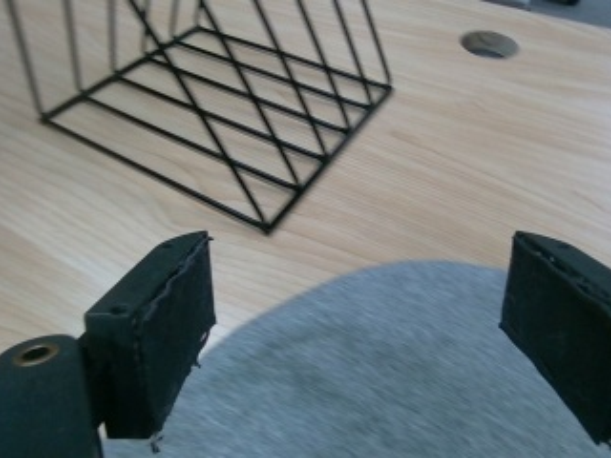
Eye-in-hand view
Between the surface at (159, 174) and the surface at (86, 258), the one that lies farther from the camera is the surface at (159, 174).
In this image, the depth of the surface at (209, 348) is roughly 18.5 cm.
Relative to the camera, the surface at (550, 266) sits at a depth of 8.0 cm.
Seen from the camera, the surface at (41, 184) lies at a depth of 25.2 cm.
